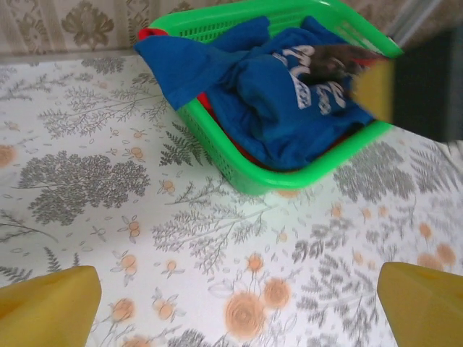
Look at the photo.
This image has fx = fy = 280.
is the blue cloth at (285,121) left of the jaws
no
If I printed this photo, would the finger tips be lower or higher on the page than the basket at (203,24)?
The finger tips are lower in the photo.
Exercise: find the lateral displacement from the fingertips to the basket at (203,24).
To line the gripper up with the basket, it needs to move 43 mm to the left.
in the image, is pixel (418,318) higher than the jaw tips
No.
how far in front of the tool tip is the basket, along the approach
In the pointing direction, the distance still to close between the jaws and the basket is 343 mm.
